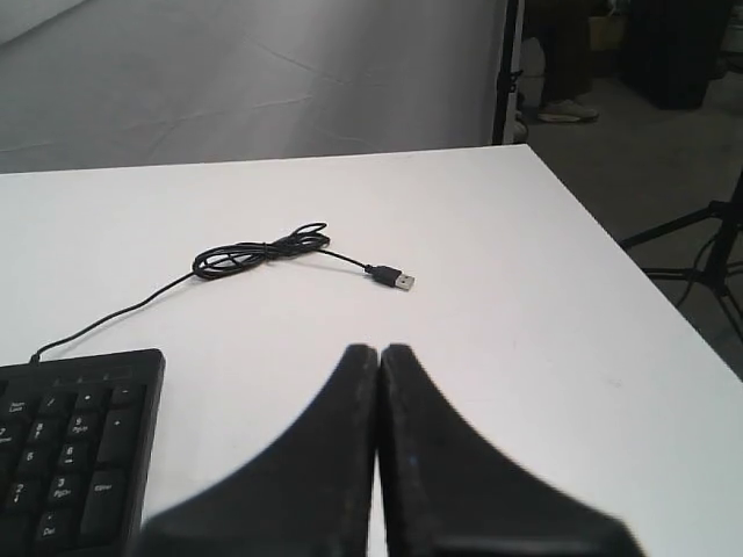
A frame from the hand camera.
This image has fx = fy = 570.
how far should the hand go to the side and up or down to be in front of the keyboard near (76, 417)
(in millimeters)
Left 160 mm; down 119 mm

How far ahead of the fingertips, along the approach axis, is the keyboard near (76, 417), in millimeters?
165 mm

